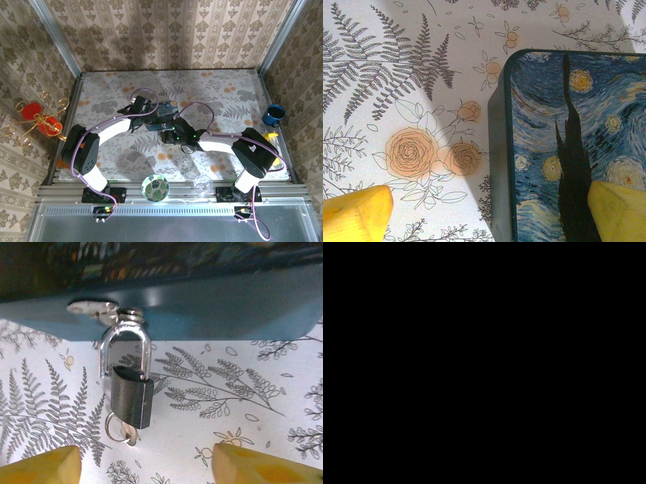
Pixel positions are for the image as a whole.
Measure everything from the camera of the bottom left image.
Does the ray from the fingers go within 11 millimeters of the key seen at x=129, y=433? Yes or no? no
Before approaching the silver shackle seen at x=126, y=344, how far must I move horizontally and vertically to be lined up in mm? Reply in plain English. In the plane at right angles to the fingers, the tool must move to align with the silver shackle seen at x=126, y=344 by 13 millimeters to the left and 24 millimeters up.
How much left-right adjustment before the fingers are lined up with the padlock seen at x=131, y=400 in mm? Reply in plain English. To line the gripper up with the padlock seen at x=131, y=400, it needs to move 7 millimeters to the left.
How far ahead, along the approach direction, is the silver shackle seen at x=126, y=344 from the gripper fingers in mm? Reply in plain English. Projected onto the approach axis, the distance from the fingertips to the silver shackle seen at x=126, y=344 comes to 77 millimeters.
